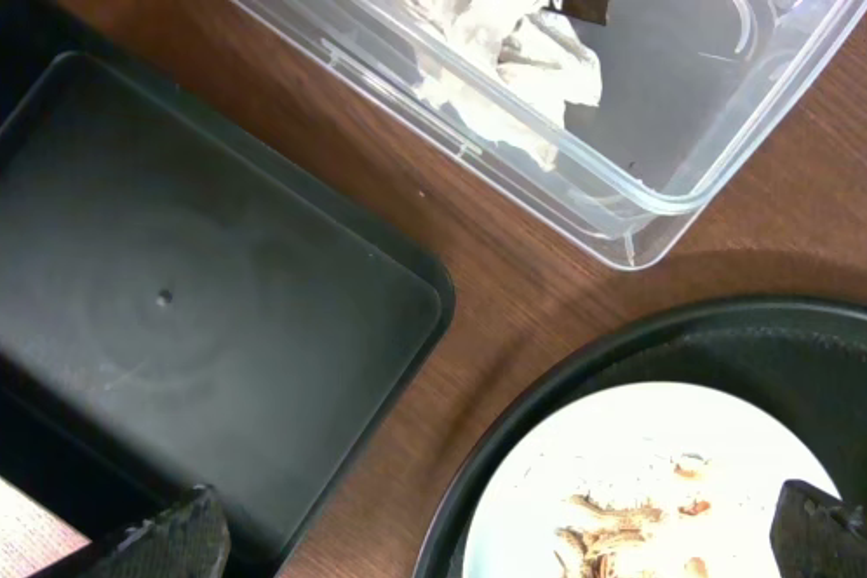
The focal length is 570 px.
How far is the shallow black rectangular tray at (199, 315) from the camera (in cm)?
26.7
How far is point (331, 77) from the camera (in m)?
0.306
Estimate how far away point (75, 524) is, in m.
0.246
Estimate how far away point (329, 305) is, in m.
0.294
